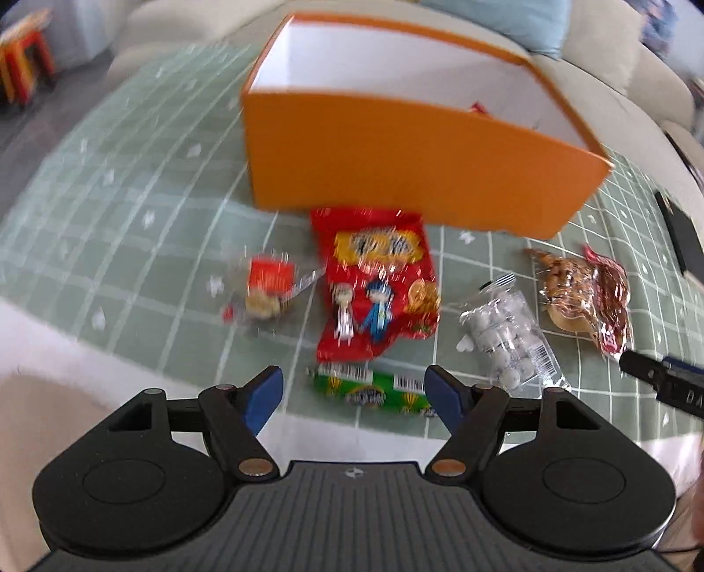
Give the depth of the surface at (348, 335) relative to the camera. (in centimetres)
Looks like 19.8 centimetres.
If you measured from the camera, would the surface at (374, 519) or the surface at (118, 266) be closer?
Going with the surface at (374, 519).
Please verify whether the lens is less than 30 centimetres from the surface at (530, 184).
Yes.
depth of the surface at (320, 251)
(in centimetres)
24.7 centimetres from the camera.
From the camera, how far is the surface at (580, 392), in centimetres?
Maybe 22.1 centimetres.
